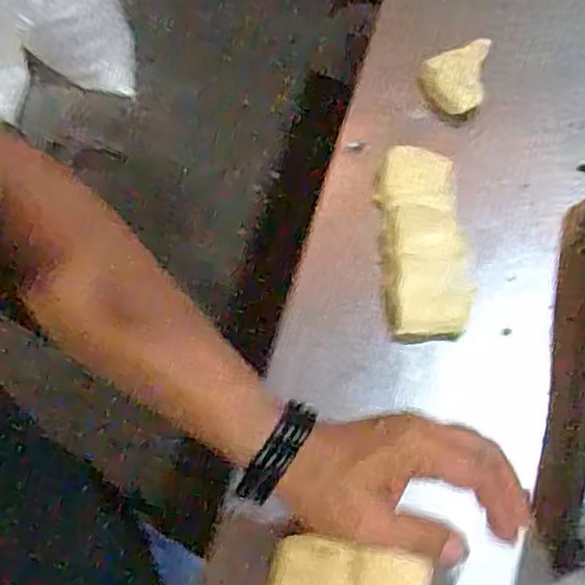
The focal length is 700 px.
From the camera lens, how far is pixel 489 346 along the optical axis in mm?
512

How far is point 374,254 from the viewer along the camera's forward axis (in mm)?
554

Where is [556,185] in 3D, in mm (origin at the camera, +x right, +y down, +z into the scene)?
(216, -86, 584)

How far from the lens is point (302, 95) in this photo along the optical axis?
433 mm

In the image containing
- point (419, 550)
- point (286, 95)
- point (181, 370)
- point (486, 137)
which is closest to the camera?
point (419, 550)

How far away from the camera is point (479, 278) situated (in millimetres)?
527

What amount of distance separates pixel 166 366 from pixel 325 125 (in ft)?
0.602

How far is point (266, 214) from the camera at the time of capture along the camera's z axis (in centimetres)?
51.5

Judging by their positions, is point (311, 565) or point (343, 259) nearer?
point (311, 565)

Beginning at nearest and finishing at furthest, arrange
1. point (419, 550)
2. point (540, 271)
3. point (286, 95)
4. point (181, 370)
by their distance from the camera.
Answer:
point (419, 550) → point (181, 370) → point (286, 95) → point (540, 271)

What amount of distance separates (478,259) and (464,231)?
0.102 feet

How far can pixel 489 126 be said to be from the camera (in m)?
0.629

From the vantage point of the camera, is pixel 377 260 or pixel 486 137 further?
pixel 486 137

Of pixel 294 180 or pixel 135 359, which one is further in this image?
pixel 294 180

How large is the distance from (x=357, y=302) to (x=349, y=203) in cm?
9.4

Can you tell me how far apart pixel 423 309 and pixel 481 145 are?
0.185 meters

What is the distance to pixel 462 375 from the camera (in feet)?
1.685

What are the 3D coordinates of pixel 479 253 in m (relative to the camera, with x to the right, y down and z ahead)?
(0.143, -0.029, 0.540)

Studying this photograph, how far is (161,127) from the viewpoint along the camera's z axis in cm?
47.9

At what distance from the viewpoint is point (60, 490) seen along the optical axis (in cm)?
35.9

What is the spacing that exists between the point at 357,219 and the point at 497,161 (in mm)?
129

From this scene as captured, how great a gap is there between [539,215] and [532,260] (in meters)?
0.048

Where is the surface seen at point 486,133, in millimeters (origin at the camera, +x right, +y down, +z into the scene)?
(169, -135, 626)
